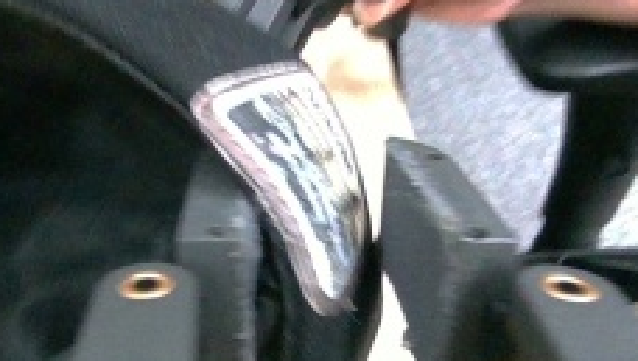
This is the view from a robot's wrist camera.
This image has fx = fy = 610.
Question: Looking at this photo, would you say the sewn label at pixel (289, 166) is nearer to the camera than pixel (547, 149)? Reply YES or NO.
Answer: YES.

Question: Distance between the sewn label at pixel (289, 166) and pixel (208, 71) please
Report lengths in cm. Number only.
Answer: 1.8

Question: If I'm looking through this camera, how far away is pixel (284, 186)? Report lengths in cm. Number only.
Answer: 8.6

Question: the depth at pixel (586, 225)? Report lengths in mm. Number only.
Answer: 540

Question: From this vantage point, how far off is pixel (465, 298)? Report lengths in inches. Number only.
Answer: 3.1

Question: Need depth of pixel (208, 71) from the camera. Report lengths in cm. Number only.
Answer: 8.4

